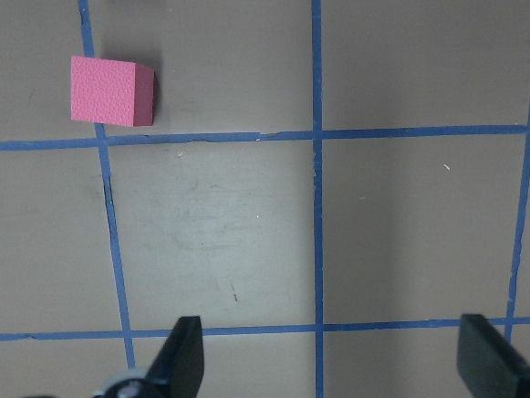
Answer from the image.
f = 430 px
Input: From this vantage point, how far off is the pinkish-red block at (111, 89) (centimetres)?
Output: 40.6 cm
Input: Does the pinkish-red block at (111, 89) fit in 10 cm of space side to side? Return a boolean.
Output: true
